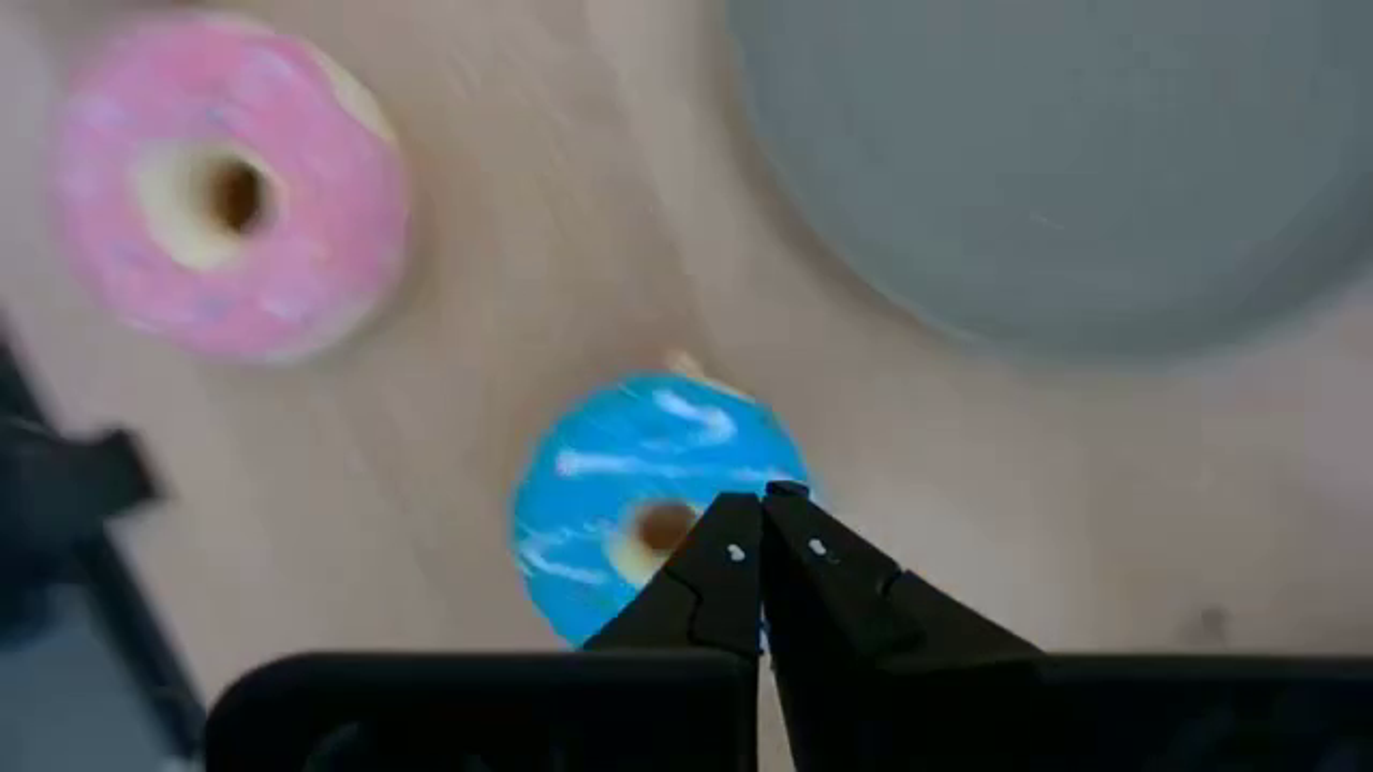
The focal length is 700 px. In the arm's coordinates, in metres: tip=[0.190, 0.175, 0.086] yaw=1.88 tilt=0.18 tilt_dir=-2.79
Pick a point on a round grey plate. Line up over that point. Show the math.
Round grey plate: pixel (1075, 164)
Where the gripper would land: (735, 409)
Error right in the picture ≈ 0.088 m
Error up in the picture ≈ 0.063 m
Picture right, in the arm's axes = (cos(yaw), sin(yaw)) = (cos(1.88), sin(1.88)) = (-0.304, 0.953)
Picture up, in the arm's axes = (-sin(yaw), cos(yaw)) = (-0.953, -0.304)
Move = error right × picture right + error up × picture up = 0.088 × (-0.304, 0.953) + 0.063 × (-0.953, -0.304) = (-0.087, 0.065) m
New position = tip + move = (0.190, 0.175) + (-0.087, 0.065) = (0.103, 0.240) m
Distance to move = √((-0.087)² + 0.065²) = 0.109 m
Lined up before the move (within 0.02 m)? 0.109 ≥ 0.02, so no
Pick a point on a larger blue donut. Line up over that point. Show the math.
Larger blue donut: pixel (666, 440)
Where the gripper would land: (735, 409)
Error right in the picture ≈ -0.018 m
Error up in the picture ≈ -0.007 m
Picture right, in the arm's axes = (cos(yaw), sin(yaw)) = (cos(1.88), sin(1.88)) = (-0.304, 0.953)
Picture up, in the arm's axes = (-sin(yaw), cos(yaw)) = (-0.953, -0.304)
Move = error right × picture right + error up × picture up = -0.018 × (-0.304, 0.953) + (-0.007) × (-0.953, -0.304) = (0.012, -0.015) m
New position = tip + move = (0.190, 0.175) + (0.012, -0.015) = (0.202, 0.160) m
Distance to move = √(0.012² + (-0.015)²) = 0.019 m
Lined up before the move (within 0.02 m)? 0.019 < 0.02, so yes
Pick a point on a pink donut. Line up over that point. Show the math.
Pink donut: pixel (237, 191)
Where the gripper would land: (735, 409)
Error right in the picture ≈ -0.130 m
Error up in the picture ≈ 0.055 m
Picture right, in the arm's axes = (cos(yaw), sin(yaw)) = (cos(1.88), sin(1.88)) = (-0.304, 0.953)
Picture up, in the arm's axes = (-sin(yaw), cos(yaw)) = (-0.953, -0.304)
Move = error right × picture right + error up × picture up = -0.130 × (-0.304, 0.953) + 0.055 × (-0.953, -0.304) = (-0.013, -0.141) m
New position = tip + move = (0.190, 0.175) + (-0.013, -0.141) = (0.177, 0.034) m
Distance to move = √((-0.013)² + (-0.141)²) = 0.142 m
Lined up before the move (within 0.02 m)? 0.142 ≥ 0.02, so no
